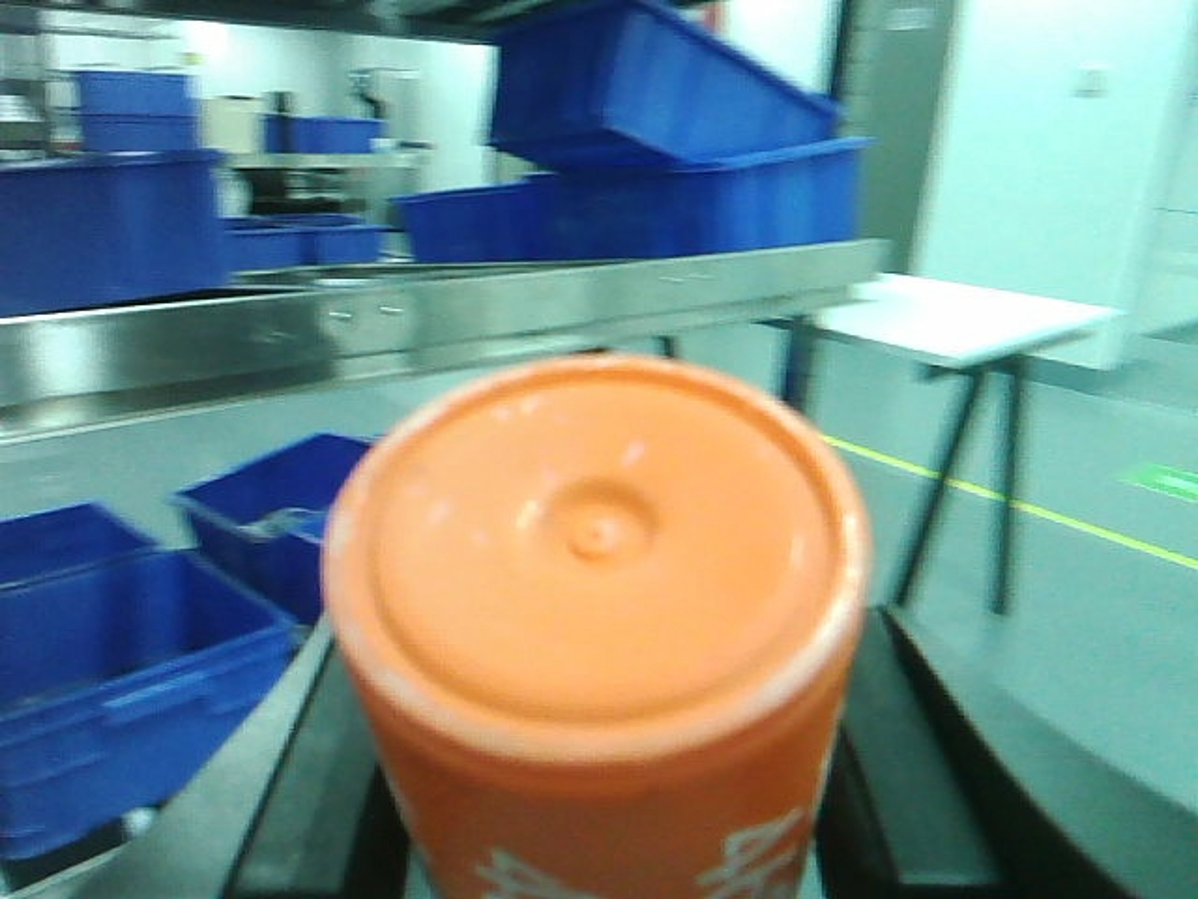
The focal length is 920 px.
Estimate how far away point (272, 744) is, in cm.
8.7
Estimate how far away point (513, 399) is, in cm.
9.0
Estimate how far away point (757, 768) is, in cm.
7.2
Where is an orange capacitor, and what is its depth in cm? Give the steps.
Pixel: (599, 600)
Opposite edges: (334, 626), (861, 626)
Span in the image = 861 − 334 = 527 px
Physical span ≈ 4.4 cm
Distance = focal length × physical span / span in the image = 920 × 4.4 / 527 = 7.7 cm
